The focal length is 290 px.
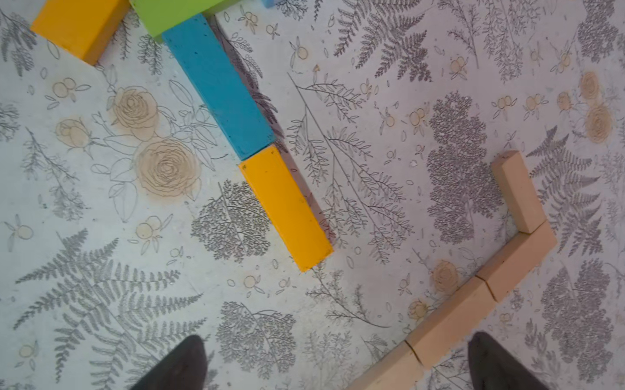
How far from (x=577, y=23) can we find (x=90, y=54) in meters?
0.43

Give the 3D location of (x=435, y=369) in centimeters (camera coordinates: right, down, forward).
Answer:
(12.2, 15.9, 28.0)

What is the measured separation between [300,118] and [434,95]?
0.404ft

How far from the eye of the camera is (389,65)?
24.1 cm

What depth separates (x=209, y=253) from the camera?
0.23 meters

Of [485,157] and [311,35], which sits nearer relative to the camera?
[311,35]

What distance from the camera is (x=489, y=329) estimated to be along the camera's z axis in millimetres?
290

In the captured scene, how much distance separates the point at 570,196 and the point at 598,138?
0.230 ft

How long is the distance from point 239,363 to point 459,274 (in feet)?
0.69

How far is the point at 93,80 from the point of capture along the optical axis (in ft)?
0.66

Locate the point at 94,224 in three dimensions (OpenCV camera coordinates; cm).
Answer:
(-14.6, 1.8, 20.9)

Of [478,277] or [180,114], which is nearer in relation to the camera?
[180,114]

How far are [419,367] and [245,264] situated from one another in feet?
0.58

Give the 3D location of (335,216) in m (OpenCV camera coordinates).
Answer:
(0.020, 0.016, 0.245)

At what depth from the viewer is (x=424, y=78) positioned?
248mm

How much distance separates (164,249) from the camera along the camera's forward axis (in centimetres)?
22.0

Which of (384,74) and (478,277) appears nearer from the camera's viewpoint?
(384,74)

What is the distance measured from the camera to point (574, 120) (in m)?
0.29

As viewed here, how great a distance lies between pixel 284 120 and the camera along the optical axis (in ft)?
0.75

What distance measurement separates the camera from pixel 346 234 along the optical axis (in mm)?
248

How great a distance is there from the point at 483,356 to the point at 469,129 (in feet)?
0.74
